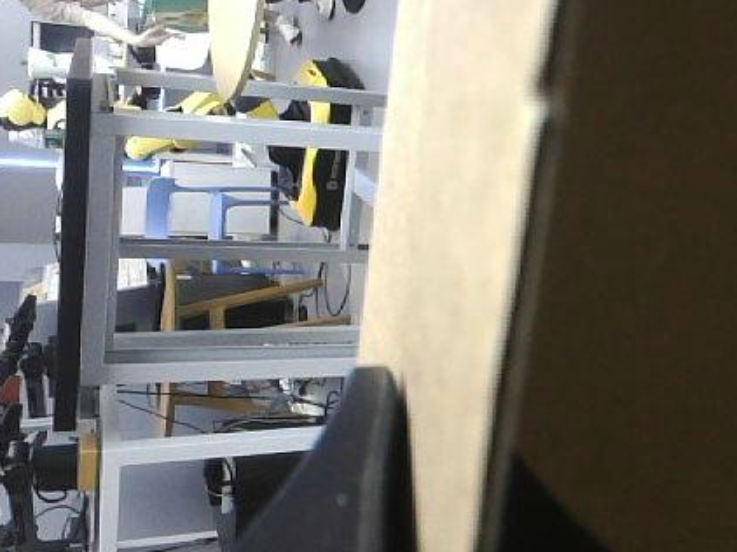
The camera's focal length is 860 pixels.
distance camera to the point at (159, 100) - 328 centimeters
the point at (35, 324)–the point at (364, 444) distance - 276 centimeters
distance from camera to the point at (196, 488) - 290 centimeters
the point at (25, 484)-the point at (172, 407) closer to camera - the point at (25, 484)
the point at (35, 324) observed depth - 267 centimeters
lens-to-point at (364, 444) distance - 10 centimeters
